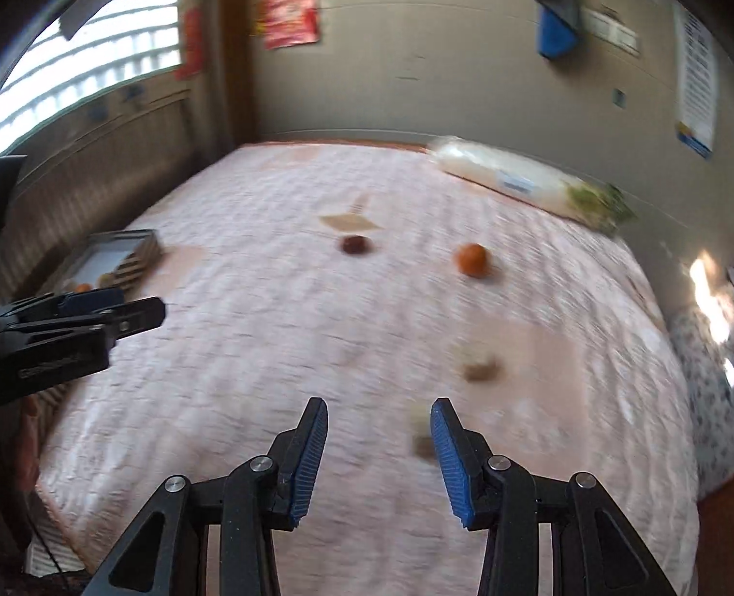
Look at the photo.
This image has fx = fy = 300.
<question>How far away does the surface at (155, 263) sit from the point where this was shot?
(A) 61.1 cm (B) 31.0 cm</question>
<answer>B</answer>
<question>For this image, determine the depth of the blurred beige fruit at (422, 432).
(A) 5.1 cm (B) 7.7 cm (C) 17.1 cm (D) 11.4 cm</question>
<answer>C</answer>
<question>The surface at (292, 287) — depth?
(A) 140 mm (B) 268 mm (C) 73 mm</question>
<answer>B</answer>
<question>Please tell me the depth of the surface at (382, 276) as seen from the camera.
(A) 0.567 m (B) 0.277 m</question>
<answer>B</answer>
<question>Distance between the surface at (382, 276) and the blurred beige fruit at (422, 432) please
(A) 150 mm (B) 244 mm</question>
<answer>A</answer>
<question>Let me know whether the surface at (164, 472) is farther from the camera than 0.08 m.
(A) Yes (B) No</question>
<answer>A</answer>
